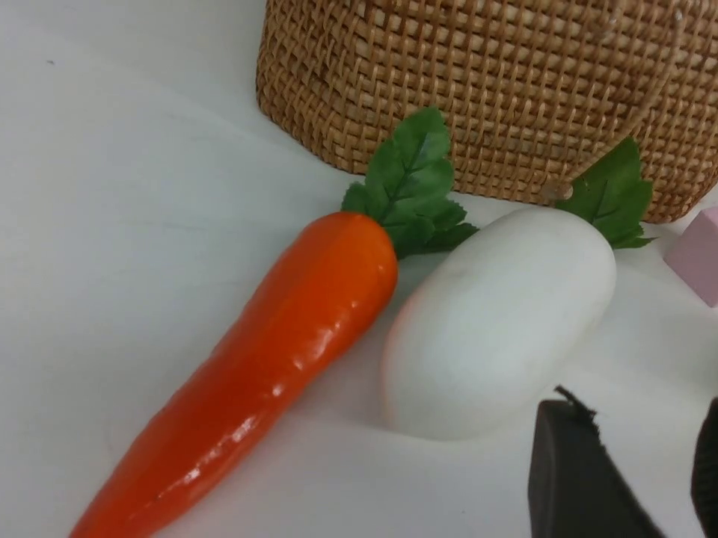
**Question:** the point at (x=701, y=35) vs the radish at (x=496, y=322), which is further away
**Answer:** The point at (x=701, y=35)

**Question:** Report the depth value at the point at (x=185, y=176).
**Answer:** About 28.9 cm

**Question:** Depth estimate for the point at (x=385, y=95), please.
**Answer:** About 29.2 cm

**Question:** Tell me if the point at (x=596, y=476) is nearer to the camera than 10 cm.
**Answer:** Yes

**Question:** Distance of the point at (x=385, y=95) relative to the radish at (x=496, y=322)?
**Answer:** About 12.5 cm

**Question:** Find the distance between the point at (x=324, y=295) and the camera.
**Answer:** About 21.6 cm

